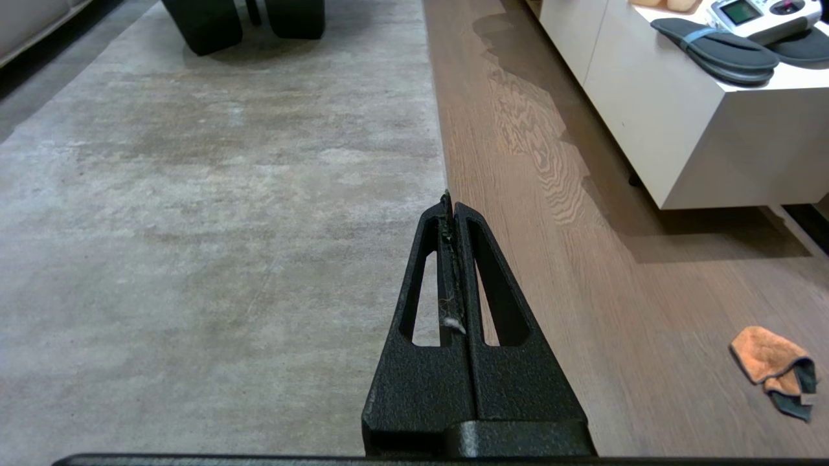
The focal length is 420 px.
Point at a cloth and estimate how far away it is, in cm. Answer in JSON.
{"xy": [778, 364], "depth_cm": 77.2}
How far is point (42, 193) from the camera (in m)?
1.196
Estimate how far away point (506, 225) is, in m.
1.083
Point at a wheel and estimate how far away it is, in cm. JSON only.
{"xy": [292, 26], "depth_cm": 184.7}
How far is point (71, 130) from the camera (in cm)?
141.3
